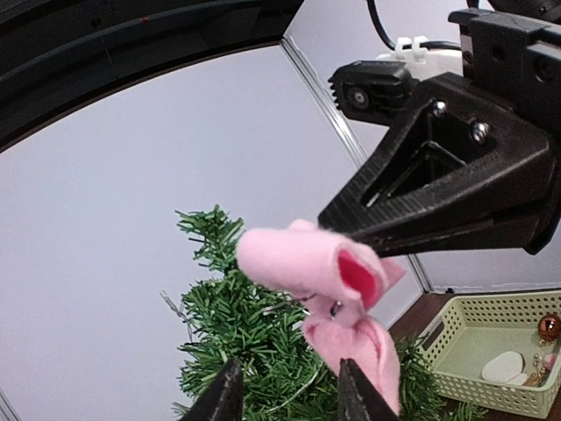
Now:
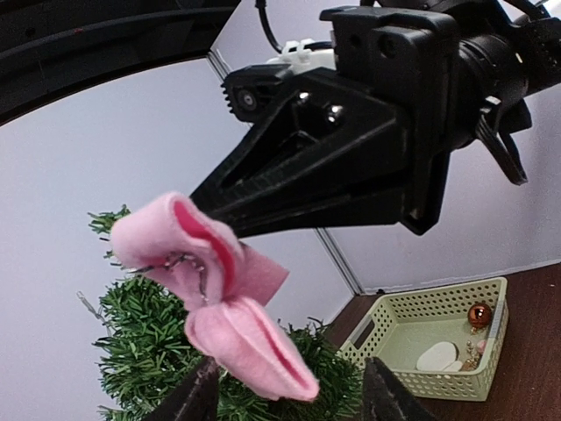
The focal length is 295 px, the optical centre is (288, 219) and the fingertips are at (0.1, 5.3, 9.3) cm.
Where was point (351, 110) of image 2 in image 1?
[500, 130]
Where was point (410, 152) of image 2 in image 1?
[553, 180]
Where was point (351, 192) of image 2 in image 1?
[494, 218]
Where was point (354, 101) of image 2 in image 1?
[501, 120]
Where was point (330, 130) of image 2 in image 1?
[473, 148]
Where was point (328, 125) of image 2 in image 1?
[472, 143]
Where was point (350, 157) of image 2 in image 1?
[503, 184]
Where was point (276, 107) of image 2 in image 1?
[412, 115]
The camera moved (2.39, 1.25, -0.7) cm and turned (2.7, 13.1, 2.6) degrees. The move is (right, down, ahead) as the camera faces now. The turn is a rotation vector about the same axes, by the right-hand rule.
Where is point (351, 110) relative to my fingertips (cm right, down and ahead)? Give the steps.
Same point in image 1: (500, 130)
Lens distortion: too large to triangulate
Estimated depth: about 9.2 cm
Right of the camera: about 2.1 cm
Down from the camera: about -3.6 cm
From the fingertips = (right, down, depth) - fingertips = (2.1, -3.6, 9.2) - (0.1, 5.3, 9.3) = (2.0, -8.9, -0.1) cm
Would the fingertips close on that exact spot? no
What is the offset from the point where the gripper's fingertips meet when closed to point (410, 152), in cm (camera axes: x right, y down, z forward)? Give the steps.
Same point in image 1: (553, 180)
Lens distortion: too large to triangulate
Estimated depth: about 9.0 cm
Right of the camera: about 4.0 cm
Down from the camera: about -2.2 cm
From the fingertips = (right, down, depth) - fingertips = (4.0, -2.2, 9.0) - (0.1, 5.3, 9.3) = (3.9, -7.5, -0.3) cm
Would the fingertips close on that exact spot? no
